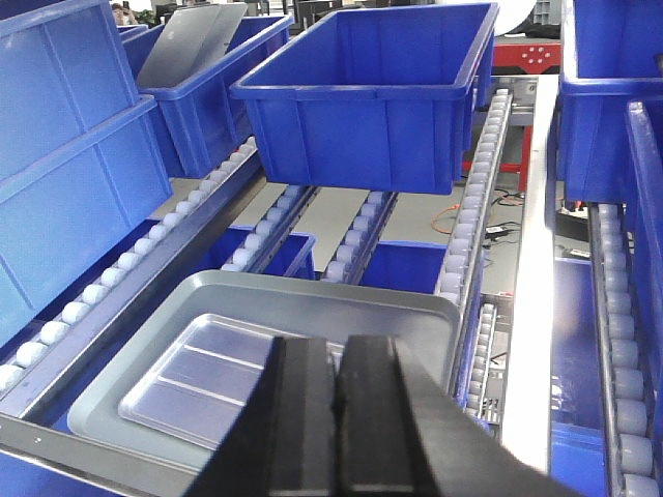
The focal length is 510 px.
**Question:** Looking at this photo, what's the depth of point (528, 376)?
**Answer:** The camera is 465mm from point (528, 376).

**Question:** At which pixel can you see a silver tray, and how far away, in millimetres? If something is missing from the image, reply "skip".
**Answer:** (197, 378), 516mm

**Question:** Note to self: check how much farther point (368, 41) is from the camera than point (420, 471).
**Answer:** Roughly 959mm farther from the camera.

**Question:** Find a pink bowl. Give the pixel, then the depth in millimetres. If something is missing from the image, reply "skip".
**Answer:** skip

